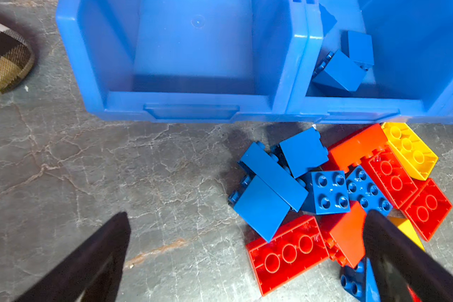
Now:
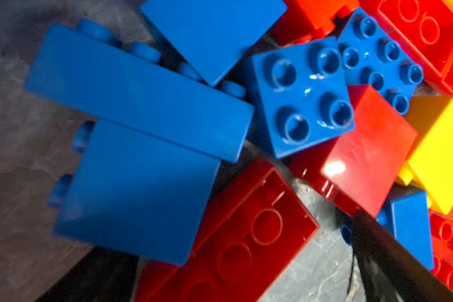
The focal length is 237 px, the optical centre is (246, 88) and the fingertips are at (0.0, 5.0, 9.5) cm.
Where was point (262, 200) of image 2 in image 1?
[305, 231]
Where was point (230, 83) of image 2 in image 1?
[300, 180]
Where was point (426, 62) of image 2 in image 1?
[393, 198]
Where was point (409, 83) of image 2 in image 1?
[383, 209]
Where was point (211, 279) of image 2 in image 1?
[278, 255]
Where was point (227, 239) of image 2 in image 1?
[287, 241]
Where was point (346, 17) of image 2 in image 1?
[353, 168]
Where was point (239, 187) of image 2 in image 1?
[296, 222]
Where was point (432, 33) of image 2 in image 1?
[397, 185]
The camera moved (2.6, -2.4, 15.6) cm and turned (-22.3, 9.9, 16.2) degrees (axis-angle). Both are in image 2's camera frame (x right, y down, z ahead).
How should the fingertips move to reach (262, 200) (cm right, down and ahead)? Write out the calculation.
Match in image 1: (305, 231)
Lens distortion: small, but non-square pixels can throw off triangulation
Estimated depth ≈ 9.3 cm
Right of the camera ≈ 0.6 cm
Down from the camera ≈ 4.1 cm
Offset = (right, down, depth) - fingertips = (0.6, 4.1, 9.3) - (0.0, 5.0, 9.5) = (0.6, -0.9, -0.2) cm
Between the fingers? yes
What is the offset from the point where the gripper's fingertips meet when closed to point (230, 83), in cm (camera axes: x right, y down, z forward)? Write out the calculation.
Match in image 1: (300, 180)
Lens distortion: small, but non-square pixels can throw off triangulation
Estimated depth ≈ 8.0 cm
Right of the camera = (x - centre x) · depth / focal length = (230 - 246) · 8.0 / 237 = -0.5 cm
Down from the camera = (y - centre y) · depth / focal length = (83 - 88) · 8.0 / 237 = -0.2 cm
Offset = (right, down, depth) - fingertips = (-0.5, -0.2, 8.0) - (0.0, 5.0, 9.5) = (-0.5, -5.2, -1.5) cm
Between the fingers? no
